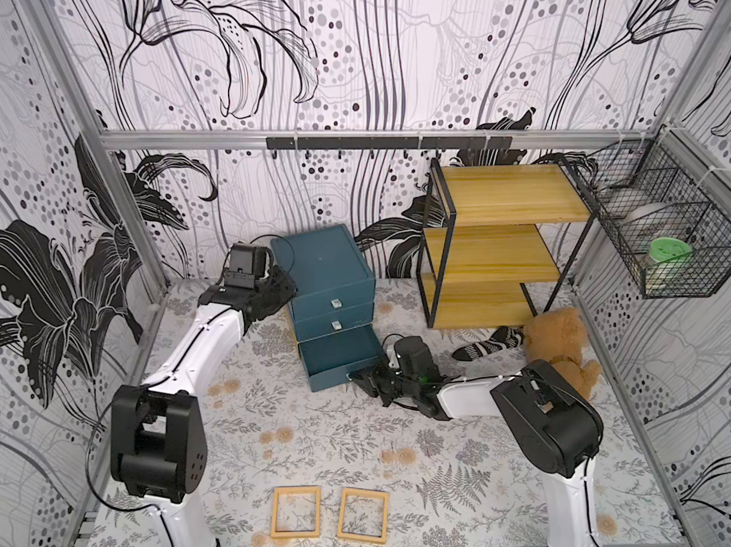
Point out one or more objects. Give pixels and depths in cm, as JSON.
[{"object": "teal drawer cabinet", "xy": [331, 286], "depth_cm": 92.4}, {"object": "yellow brooch box", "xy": [364, 513], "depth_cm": 84.0}, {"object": "teal top drawer", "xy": [337, 299], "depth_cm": 93.8}, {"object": "teal middle drawer", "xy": [312, 327], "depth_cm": 97.5}, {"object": "yellow black shelf rack", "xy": [499, 243], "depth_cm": 108.2}, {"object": "white bowl in basket", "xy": [639, 211], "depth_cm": 83.6}]
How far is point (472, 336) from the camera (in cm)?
111.0
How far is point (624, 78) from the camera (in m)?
0.869
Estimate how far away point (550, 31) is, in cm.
80.5
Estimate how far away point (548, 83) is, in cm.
87.3
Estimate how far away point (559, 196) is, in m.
0.962
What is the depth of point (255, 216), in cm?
111.1
